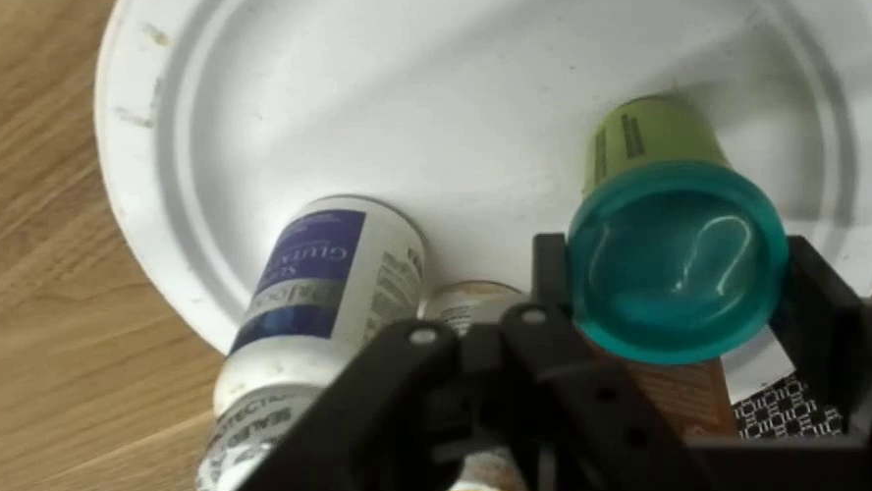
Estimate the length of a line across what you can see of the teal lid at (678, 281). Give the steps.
Physical span ≈ 4.6 cm
Opposite edges: (678, 161), (678, 362)
Span in pixels = 362 − 161 = 201 px
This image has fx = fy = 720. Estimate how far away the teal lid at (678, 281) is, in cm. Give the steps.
Distance = focal length × physical span ÷ span in pixels = 720 × 4.6 ÷ 201 = 16.5 cm
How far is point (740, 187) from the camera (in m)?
0.153
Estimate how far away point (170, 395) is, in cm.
28.3
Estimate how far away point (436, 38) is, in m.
0.187
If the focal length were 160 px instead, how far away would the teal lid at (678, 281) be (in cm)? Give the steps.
Distance = focal length × physical span ÷ span in pixels = 160 × 4.6 ÷ 201 = 3.7 cm
